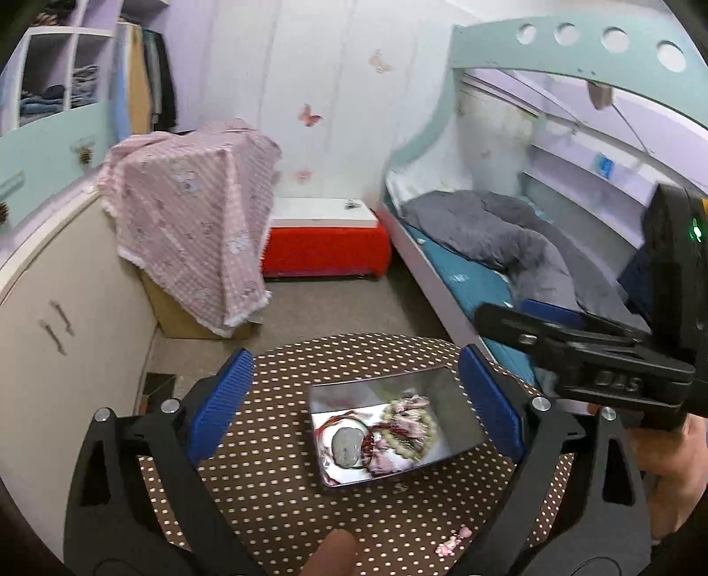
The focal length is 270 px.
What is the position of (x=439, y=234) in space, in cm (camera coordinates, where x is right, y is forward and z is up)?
(39.9, 125.8, 18.9)

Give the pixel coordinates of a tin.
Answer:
(460,399)

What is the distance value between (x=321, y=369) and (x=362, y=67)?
60.00 inches

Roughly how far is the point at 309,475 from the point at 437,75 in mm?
1826

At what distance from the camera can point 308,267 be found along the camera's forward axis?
1469 mm

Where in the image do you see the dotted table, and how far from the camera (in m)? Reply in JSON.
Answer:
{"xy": [266, 488], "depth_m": 0.187}

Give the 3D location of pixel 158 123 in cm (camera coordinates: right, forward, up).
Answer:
(-89.9, 86.4, 68.6)

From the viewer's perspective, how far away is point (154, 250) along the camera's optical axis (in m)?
0.781

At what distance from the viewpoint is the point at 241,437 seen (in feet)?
0.740

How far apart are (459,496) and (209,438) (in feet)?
0.871

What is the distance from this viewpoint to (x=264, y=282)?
1.490 meters

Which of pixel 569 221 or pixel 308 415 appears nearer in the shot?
pixel 308 415

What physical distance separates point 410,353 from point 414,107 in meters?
1.534

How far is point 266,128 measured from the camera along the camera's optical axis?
4.221 ft

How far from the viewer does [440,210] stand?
1359 millimetres

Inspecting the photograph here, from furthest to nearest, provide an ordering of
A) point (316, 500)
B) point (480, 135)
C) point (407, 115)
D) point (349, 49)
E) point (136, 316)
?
1. point (480, 135)
2. point (407, 115)
3. point (349, 49)
4. point (136, 316)
5. point (316, 500)

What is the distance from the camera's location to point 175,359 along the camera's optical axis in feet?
3.193

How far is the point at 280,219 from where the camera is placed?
52.12 inches

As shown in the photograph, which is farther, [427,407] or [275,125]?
[275,125]
